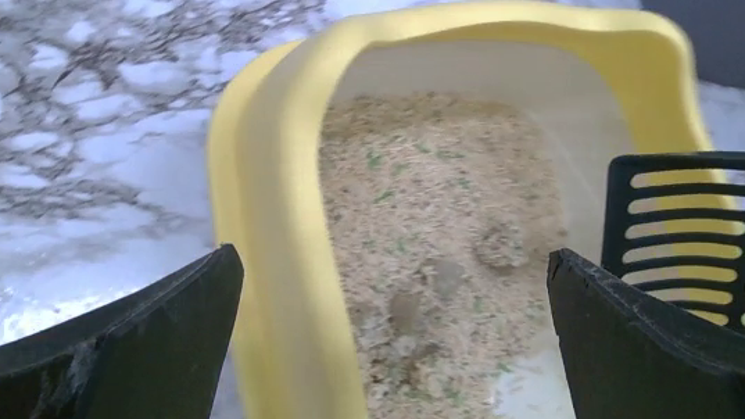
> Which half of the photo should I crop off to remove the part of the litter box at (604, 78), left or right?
Right
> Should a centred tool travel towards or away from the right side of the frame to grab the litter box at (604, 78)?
Towards
